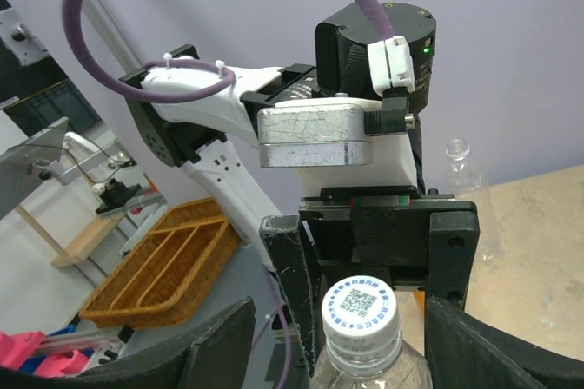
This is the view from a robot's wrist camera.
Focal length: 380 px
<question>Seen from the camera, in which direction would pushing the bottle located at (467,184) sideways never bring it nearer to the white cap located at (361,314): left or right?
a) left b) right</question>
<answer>b)</answer>
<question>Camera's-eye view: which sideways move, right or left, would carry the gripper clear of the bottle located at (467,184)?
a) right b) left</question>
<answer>b)</answer>
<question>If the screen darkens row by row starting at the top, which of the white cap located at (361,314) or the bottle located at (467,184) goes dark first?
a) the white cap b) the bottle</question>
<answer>b)</answer>
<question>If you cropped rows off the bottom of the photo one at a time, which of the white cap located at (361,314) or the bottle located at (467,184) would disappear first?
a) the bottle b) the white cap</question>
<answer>b)</answer>
